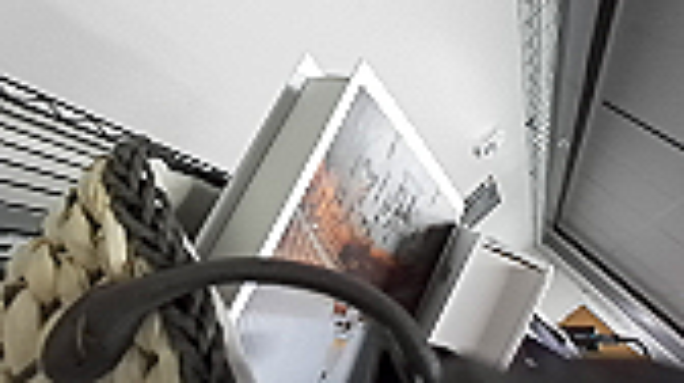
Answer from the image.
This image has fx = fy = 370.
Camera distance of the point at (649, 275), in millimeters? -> 2837
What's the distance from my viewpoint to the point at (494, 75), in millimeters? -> 1113
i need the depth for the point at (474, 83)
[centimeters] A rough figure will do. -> 107
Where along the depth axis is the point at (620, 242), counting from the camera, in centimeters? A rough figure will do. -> 283
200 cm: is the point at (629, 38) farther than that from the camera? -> No
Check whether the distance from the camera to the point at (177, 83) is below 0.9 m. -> Yes
